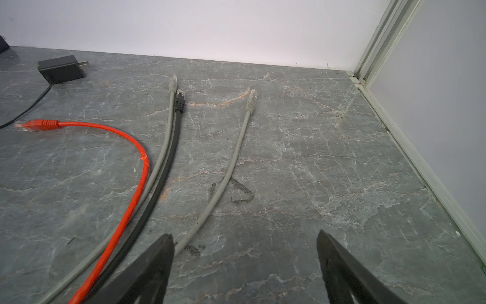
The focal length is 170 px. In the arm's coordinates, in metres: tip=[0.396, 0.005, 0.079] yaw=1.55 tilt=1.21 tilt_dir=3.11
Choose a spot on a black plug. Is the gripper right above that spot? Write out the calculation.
Black plug: pixel (180, 101)
Where the gripper would land: (241, 267)
Offset right in the image ≈ -0.099 m
Offset up in the image ≈ 0.204 m
Image right, in the arm's axes = (cos(yaw), sin(yaw)) = (cos(1.55), sin(1.55)) = (0.021, 1.000)
Image up, in the arm's axes = (-sin(yaw), cos(yaw)) = (-1.000, 0.021)
Move = offset right × image right + offset up × image up = -0.099 × (0.021, 1.000) + 0.204 × (-1.000, 0.021) = (-0.206, -0.095) m
Goal = tip + move = (0.396, 0.005) + (-0.206, -0.095) = (0.190, -0.090) m
Length of the move = √((-0.206)² + (-0.095)²) = 0.227 m
Lined up (within 0.02 m)? 0.227 ≥ 0.02, so no
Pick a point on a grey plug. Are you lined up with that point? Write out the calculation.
Grey plug: pixel (252, 99)
Where the gripper would land: (241, 267)
Offset right in the image ≈ 0.015 m
Offset up in the image ≈ 0.224 m
Image right, in the arm's axes = (cos(yaw), sin(yaw)) = (cos(1.55), sin(1.55)) = (0.021, 1.000)
Image up, in the arm's axes = (-sin(yaw), cos(yaw)) = (-1.000, 0.021)
Move = offset right × image right + offset up × image up = 0.015 × (0.021, 1.000) + 0.224 × (-1.000, 0.021) = (-0.224, 0.020) m
Goal = tip + move = (0.396, 0.005) + (-0.224, 0.020) = (0.172, 0.025) m
Length of the move = √((-0.224)² + 0.020²) = 0.225 m
Lined up (within 0.02 m)? 0.225 ≥ 0.02, so no
